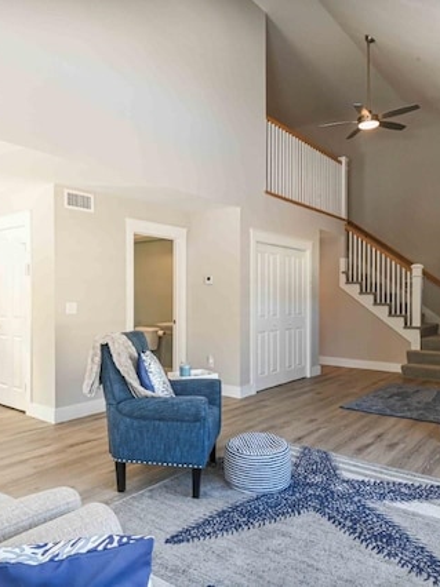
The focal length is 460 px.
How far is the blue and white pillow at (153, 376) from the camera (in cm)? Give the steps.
Endpoints: (143, 351), (163, 397)
Real span ≈ 34.9 cm
Span in the image = sqrt((163 - 143)^2 + (397 - 351)^2) = 50 px
Depth = focal length * real span / span in the image = 460 * 34.9 / 50 = 321.1 cm
